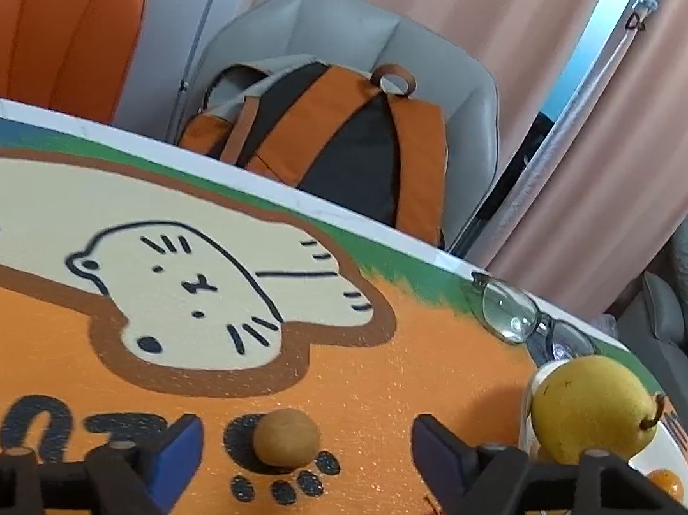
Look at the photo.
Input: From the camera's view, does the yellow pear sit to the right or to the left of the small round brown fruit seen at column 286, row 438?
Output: Right.
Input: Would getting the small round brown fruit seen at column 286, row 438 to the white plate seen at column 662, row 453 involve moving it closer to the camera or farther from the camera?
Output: Farther.
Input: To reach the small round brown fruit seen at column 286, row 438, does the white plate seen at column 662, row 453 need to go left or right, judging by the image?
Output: Left.
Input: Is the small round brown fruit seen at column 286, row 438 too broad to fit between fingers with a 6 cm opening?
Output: No.
